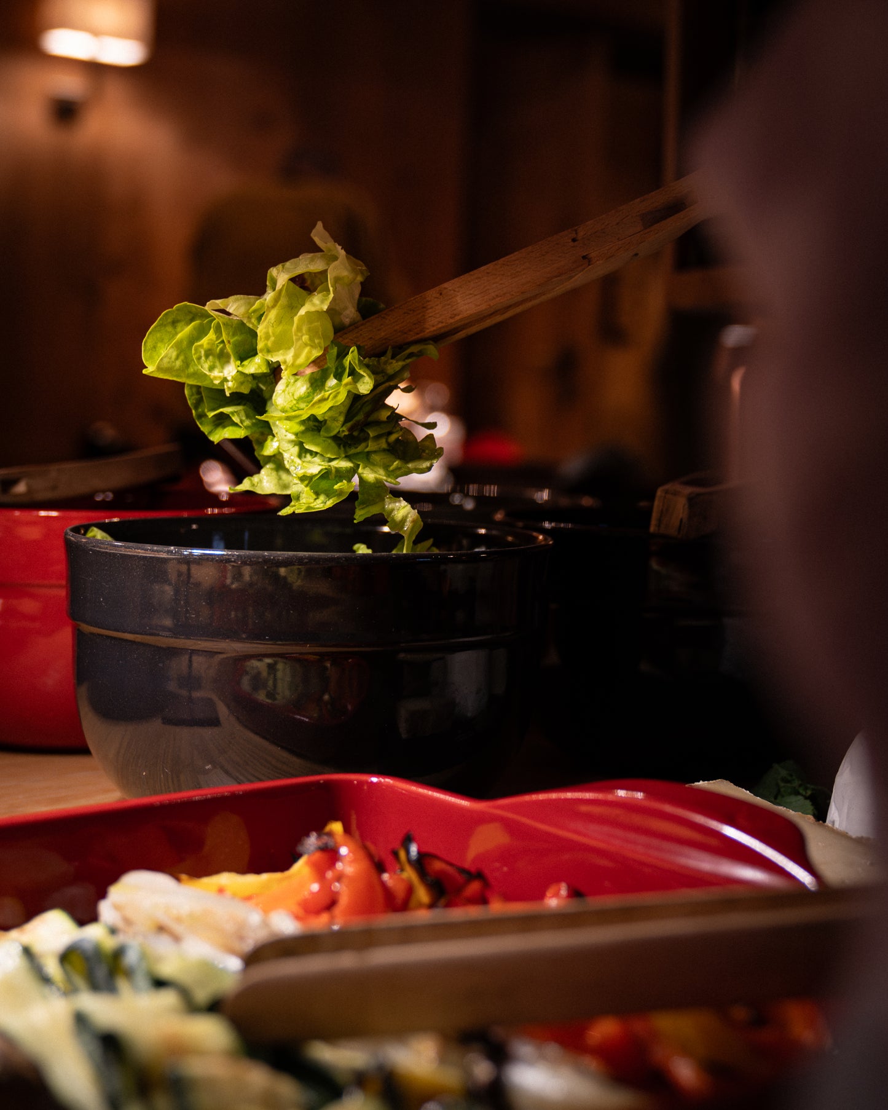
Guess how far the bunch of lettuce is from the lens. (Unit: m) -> 0.874 metres
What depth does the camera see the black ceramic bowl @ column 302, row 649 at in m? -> 0.829 metres
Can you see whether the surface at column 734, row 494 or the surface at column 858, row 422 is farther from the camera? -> The surface at column 734, row 494
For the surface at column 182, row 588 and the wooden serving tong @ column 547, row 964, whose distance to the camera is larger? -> The surface at column 182, row 588
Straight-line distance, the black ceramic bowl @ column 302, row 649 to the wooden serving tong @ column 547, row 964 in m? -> 0.295 metres
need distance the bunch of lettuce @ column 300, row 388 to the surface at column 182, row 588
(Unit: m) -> 0.126 metres
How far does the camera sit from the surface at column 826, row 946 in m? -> 0.580 metres
